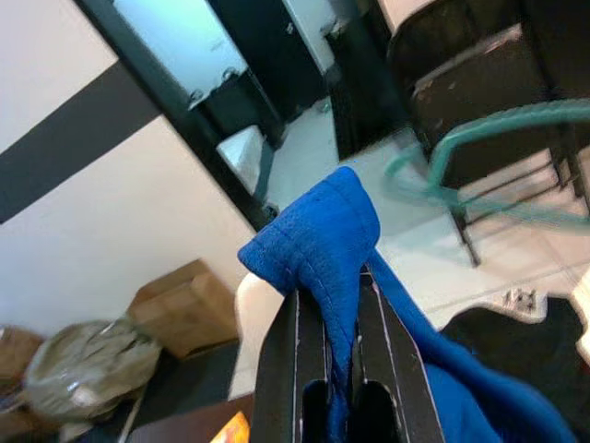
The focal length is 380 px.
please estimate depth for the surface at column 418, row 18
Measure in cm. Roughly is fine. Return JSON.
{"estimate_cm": 104}
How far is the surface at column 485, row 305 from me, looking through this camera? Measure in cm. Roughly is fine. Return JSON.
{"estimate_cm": 50}
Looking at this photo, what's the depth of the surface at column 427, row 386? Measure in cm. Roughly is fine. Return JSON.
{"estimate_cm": 7}
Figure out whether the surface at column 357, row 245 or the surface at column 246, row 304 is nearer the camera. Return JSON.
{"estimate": "surface at column 357, row 245"}
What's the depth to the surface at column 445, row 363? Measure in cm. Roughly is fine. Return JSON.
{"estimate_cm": 11}
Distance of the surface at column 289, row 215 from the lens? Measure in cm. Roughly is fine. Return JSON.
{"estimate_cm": 9}
